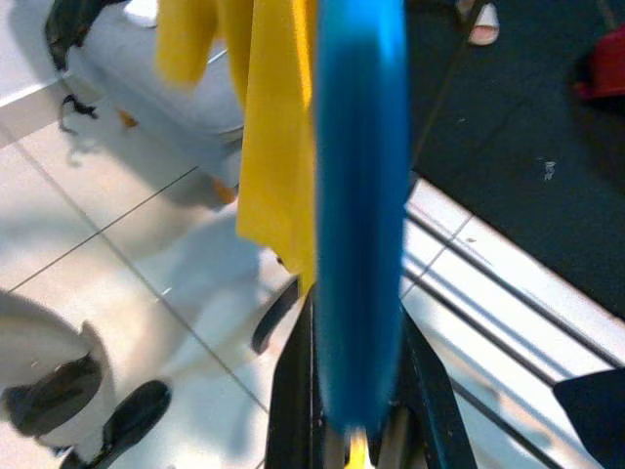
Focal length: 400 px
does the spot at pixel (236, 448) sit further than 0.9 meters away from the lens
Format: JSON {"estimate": false}
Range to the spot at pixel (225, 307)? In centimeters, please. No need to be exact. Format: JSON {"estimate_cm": 81}
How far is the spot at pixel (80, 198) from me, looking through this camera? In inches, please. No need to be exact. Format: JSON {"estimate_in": 35}
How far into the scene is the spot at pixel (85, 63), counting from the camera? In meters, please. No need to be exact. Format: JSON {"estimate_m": 0.66}
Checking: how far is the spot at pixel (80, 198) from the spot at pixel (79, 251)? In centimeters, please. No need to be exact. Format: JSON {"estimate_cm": 14}
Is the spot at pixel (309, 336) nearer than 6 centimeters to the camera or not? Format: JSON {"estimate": false}
